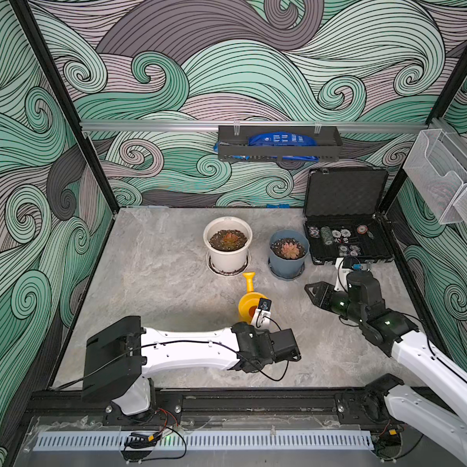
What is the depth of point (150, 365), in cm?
42.5
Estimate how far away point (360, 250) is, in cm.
107.4
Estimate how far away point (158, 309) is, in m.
0.93
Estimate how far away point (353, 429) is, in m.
0.72
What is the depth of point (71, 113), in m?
0.92
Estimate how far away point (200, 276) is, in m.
1.02
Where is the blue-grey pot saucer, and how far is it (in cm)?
(302, 271), 102.4 cm
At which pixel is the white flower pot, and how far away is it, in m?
(228, 240), 0.980 m
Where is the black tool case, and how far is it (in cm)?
(341, 222), 113.8 cm
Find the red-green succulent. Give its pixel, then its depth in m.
(228, 240), 0.980 m
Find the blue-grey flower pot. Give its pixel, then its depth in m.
(285, 269), 0.982 m
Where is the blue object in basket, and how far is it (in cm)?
(275, 139), 94.3 cm
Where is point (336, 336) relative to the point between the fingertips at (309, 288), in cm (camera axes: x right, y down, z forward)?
9.8, 16.3, 6.3
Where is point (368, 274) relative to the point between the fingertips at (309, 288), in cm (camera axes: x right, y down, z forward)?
8.7, -6.7, -18.0
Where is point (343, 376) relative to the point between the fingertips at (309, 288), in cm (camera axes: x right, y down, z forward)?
9.3, 24.9, -1.3
